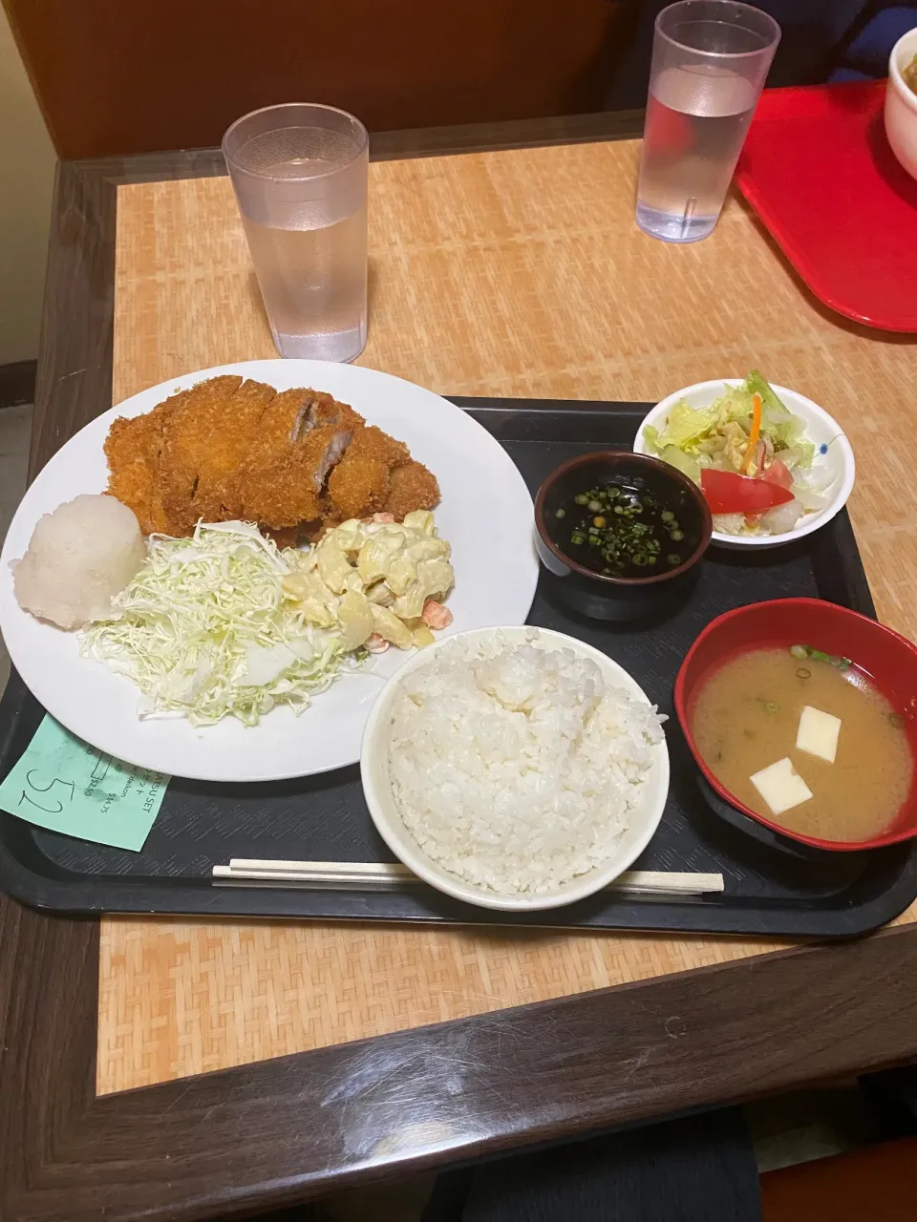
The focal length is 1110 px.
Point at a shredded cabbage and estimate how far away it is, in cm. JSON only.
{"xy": [215, 629], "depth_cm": 50.9}
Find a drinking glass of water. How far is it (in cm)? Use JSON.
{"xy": [306, 222], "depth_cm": 56.2}
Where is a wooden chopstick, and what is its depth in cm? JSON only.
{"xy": [404, 876], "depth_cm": 44.1}
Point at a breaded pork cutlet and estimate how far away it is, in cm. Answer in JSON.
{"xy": [260, 461], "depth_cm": 52.5}
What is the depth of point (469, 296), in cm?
65.9
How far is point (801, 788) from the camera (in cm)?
45.4
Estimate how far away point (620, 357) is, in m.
0.628
